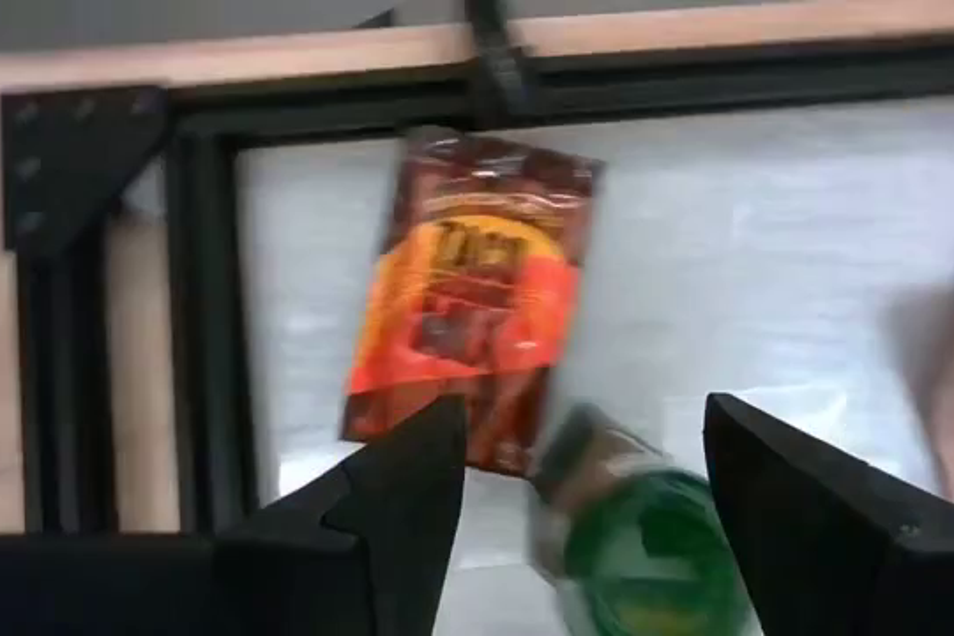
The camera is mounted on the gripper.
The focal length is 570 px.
If someone looked at this image through the back of the sheet, on which side of the black frame rail near (202, 302) would they see the flat orange-red foil packet near (470, 295), right or left? left
Suppose the black frame rail near (202, 302) and the flat orange-red foil packet near (470, 295) swapped positions. From the camera's view, which side of the flat orange-red foil packet near (470, 295) would the black frame rail near (202, 302) sit on, right or left? right
